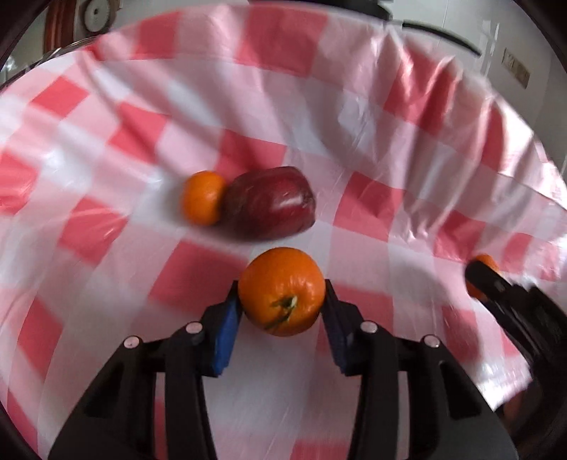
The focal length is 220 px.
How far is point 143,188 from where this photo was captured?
163 mm

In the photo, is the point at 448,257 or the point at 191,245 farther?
the point at 448,257

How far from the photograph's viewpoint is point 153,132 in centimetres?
15.3

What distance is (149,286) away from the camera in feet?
0.410

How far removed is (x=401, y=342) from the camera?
70mm

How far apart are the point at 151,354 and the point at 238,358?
0.186ft

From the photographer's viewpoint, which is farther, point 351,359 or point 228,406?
point 228,406

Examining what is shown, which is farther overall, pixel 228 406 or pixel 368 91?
pixel 368 91

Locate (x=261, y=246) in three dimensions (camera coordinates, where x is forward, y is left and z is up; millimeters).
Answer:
(162, 16, -10)

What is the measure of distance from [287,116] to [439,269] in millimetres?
198

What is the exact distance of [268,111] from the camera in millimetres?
144

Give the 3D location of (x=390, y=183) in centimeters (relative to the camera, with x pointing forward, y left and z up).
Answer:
(16.2, -8.9, 4.1)

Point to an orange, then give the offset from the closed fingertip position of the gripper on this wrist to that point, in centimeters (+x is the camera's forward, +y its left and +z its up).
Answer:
[282, 291], offset (-4.1, 0.0, 1.0)

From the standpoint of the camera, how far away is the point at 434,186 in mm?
151

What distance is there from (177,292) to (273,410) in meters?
0.094

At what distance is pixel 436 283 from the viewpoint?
0.532 feet

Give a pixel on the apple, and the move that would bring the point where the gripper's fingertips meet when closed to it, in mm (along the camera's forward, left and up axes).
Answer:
(269, 203), offset (1, 8, 52)

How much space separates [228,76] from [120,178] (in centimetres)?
12.5

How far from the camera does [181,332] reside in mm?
71
